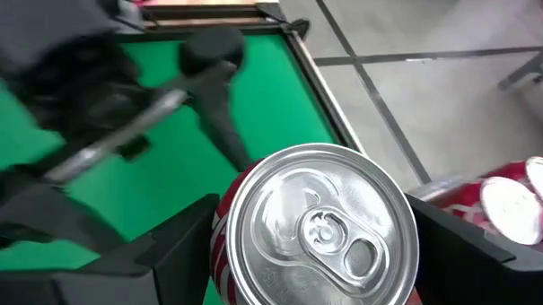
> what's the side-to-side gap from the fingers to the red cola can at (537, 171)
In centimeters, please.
Right: 21.1 cm.
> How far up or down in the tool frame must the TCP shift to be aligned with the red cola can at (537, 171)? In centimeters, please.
Down: 4.4 cm.
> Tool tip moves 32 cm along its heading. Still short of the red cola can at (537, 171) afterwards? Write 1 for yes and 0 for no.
0
